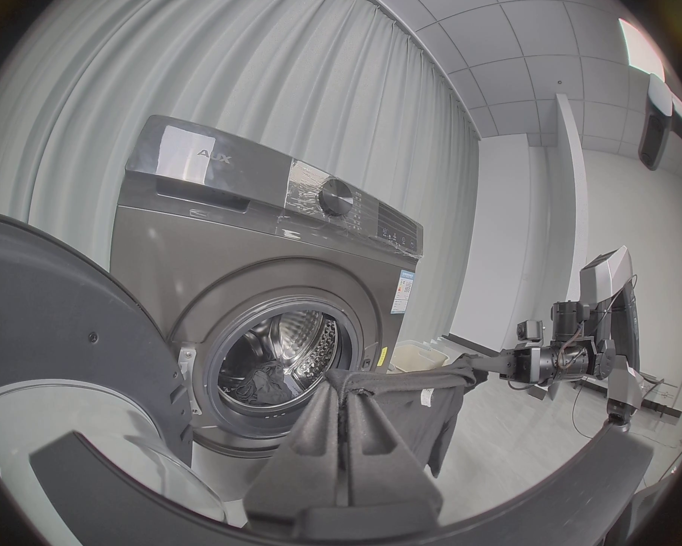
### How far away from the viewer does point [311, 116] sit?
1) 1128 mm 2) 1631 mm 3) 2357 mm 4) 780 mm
4)

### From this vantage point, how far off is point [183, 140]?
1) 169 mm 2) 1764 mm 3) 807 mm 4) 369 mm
1)

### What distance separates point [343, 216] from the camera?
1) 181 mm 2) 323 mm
2)

